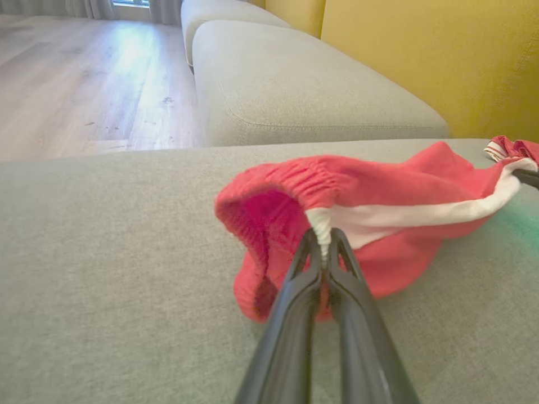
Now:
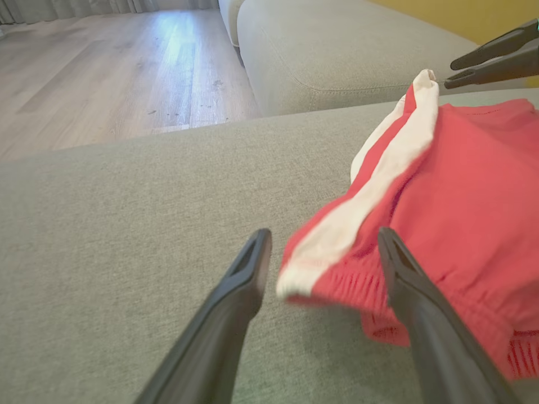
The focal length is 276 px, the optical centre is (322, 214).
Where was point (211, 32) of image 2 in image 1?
[171, 48]
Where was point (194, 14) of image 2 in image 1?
[156, 28]
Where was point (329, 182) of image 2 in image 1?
[207, 227]
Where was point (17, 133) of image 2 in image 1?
out of view
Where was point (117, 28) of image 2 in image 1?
[68, 32]
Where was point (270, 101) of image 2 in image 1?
[207, 127]
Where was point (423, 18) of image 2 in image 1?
[369, 63]
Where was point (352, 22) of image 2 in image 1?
[297, 60]
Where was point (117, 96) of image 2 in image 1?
[53, 103]
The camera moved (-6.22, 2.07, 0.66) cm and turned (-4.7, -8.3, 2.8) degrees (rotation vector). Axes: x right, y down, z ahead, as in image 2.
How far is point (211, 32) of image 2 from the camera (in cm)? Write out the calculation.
Same point in image 1: (171, 48)
Lens distortion: small
Without the rotation = (171, 48) rotated by (4.7, 8.3, -2.8) degrees = (205, 35)
Parallax in x = 205 - 211 = -6 px, too small to triangulate
Estimated depth ≈ 204.7 cm
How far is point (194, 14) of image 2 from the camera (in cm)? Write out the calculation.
Same point in image 1: (156, 28)
Lens distortion: too large to triangulate
Estimated depth ≈ 252.4 cm
